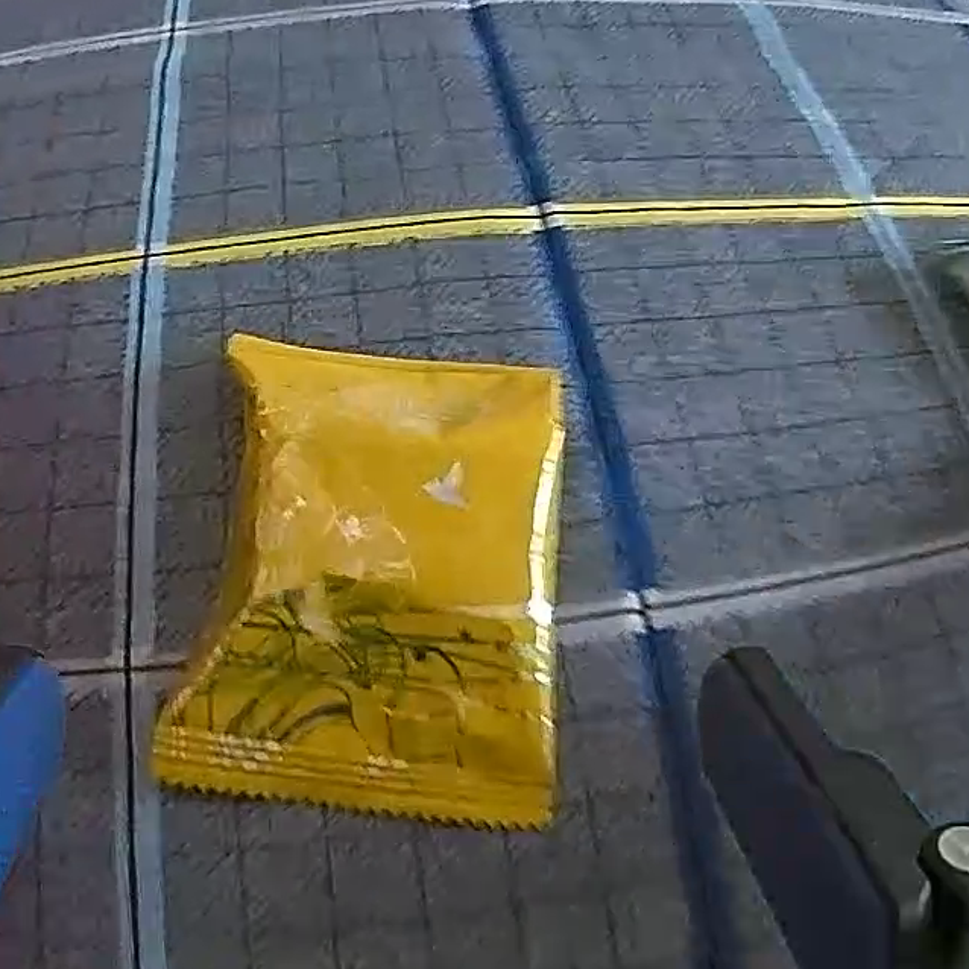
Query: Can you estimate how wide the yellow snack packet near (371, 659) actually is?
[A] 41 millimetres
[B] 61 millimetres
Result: B
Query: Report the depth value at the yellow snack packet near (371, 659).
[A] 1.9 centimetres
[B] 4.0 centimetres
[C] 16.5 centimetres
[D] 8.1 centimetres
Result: C
